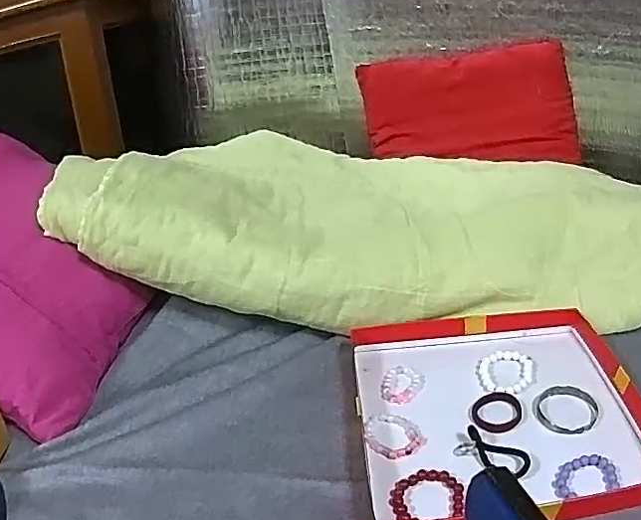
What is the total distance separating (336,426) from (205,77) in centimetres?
86.4

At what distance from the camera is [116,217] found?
64.3 cm

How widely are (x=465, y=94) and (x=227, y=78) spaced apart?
0.472 m

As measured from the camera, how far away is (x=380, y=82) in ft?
3.723

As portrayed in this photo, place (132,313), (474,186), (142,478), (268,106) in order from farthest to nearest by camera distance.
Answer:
(268,106)
(474,186)
(132,313)
(142,478)

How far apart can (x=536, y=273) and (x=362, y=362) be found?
0.772 ft

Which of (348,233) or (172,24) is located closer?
(348,233)

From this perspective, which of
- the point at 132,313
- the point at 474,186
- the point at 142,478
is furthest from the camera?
the point at 474,186

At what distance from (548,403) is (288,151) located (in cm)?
56.4

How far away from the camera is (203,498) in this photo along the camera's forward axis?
1.577 ft

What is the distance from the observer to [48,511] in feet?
1.539

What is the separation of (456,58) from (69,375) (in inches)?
35.36

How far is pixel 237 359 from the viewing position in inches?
25.77

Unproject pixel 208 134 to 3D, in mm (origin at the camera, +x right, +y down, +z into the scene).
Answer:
(-231, -267, 1255)

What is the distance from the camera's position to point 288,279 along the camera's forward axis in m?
0.649

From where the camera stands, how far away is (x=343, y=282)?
2.150 feet

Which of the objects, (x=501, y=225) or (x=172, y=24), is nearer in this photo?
(x=501, y=225)

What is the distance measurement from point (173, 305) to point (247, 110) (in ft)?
2.047

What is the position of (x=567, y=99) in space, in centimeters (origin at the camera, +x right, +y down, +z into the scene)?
(48.2, -31.0, 108.3)

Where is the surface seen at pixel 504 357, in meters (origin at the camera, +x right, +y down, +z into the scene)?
(0.197, 0.100, 0.623)

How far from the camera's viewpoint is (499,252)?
2.267 ft

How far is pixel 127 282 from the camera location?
70.1 cm

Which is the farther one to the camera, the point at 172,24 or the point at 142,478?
the point at 172,24
